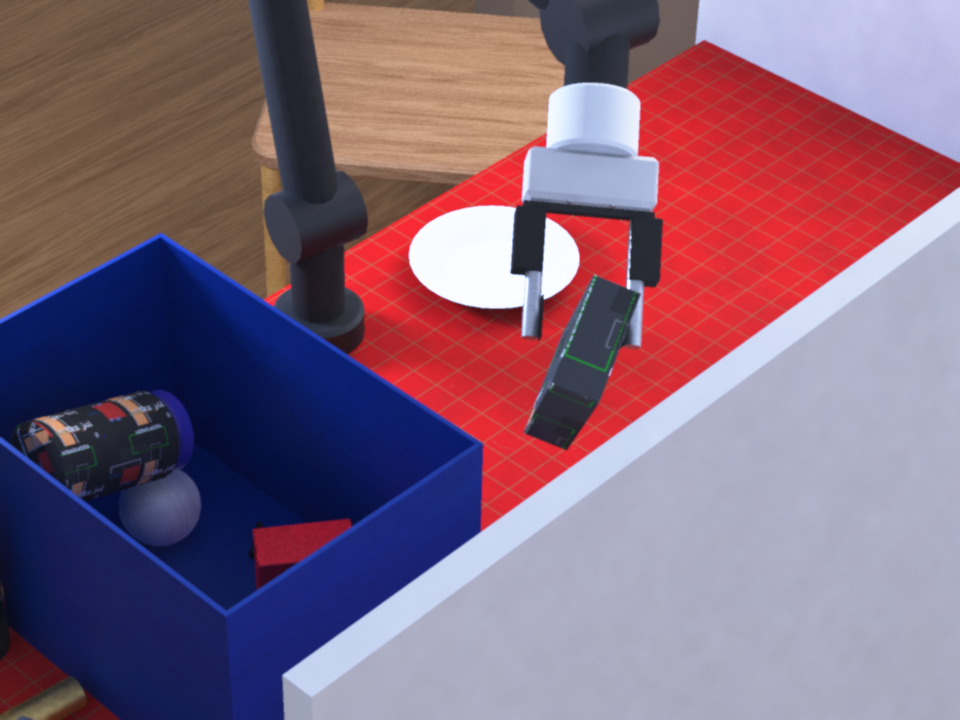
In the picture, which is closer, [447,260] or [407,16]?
[447,260]

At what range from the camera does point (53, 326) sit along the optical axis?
6.277 feet

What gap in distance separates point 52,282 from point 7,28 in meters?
0.796

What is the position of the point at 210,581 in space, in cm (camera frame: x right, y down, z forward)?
(-22.7, 18.7, 194.9)

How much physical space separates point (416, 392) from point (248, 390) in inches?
8.85

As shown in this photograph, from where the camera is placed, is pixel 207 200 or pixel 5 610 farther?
pixel 207 200

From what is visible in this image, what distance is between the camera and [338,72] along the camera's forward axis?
336.1 centimetres

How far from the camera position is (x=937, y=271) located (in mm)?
1396

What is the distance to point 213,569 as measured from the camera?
1.960m

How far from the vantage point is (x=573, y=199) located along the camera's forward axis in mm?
1814

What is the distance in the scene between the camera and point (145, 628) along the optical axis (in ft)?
5.645

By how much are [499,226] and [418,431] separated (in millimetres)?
560

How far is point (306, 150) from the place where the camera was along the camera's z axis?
2067mm

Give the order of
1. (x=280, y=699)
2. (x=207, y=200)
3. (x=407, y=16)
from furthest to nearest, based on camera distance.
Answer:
(x=207, y=200) > (x=407, y=16) > (x=280, y=699)

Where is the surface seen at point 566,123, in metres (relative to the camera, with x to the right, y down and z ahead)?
(0.068, -0.186, 1.815)

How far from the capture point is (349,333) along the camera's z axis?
2.171 metres

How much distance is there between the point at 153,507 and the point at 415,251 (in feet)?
1.539
